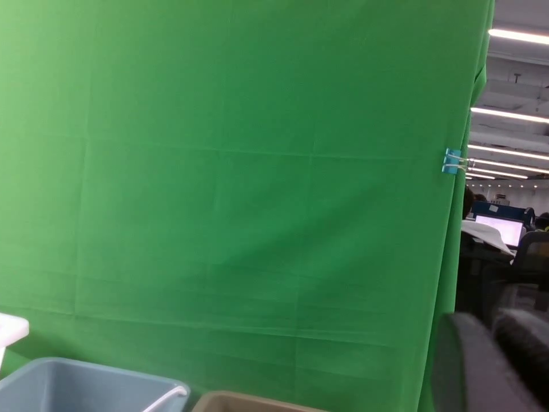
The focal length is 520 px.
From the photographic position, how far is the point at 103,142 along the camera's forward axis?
730 millimetres

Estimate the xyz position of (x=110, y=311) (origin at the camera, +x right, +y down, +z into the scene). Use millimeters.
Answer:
(-230, 147, 738)

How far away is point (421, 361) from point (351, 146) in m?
0.31

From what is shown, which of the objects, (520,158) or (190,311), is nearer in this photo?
(190,311)

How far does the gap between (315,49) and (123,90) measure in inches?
10.57

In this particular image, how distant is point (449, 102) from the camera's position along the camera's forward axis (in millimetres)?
683

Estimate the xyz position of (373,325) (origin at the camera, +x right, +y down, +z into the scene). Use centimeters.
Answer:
(13.6, 16.3, 70.2)

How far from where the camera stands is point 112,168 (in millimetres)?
730

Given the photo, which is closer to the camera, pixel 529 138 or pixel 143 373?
pixel 143 373

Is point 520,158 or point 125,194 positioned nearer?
point 125,194

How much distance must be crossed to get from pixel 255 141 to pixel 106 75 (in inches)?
8.76

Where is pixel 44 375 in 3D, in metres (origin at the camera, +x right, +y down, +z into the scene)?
(-0.316, 0.234, 0.728)

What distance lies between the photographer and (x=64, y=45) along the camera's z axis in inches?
28.77

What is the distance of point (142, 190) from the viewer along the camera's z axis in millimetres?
727

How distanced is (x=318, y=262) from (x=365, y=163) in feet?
0.49

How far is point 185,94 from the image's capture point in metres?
0.72

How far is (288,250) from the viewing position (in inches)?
27.97

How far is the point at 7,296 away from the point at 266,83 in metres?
0.47

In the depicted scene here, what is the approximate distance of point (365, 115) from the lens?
0.69 m

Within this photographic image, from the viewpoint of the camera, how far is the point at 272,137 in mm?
708

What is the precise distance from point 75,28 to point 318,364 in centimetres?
56.9
